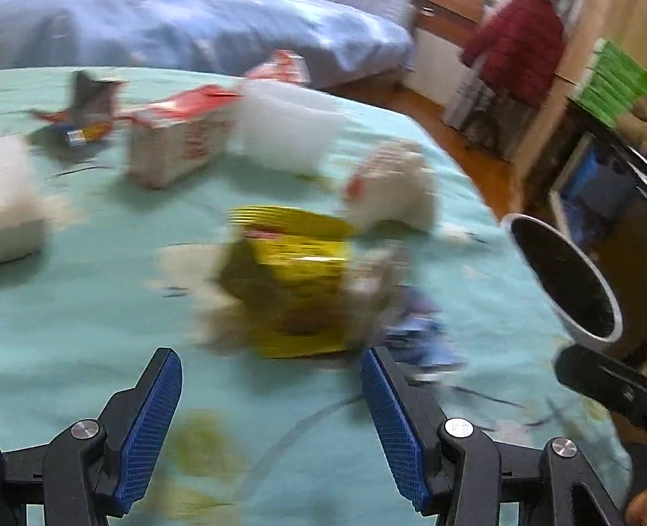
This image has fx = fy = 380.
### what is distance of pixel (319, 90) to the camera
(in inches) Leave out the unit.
42.3

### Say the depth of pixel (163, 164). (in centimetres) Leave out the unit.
24.3

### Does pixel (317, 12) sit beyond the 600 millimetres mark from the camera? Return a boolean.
True

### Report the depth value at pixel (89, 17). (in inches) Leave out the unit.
15.2

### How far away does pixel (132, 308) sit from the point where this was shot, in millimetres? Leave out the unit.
176

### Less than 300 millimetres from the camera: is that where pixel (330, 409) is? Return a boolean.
True

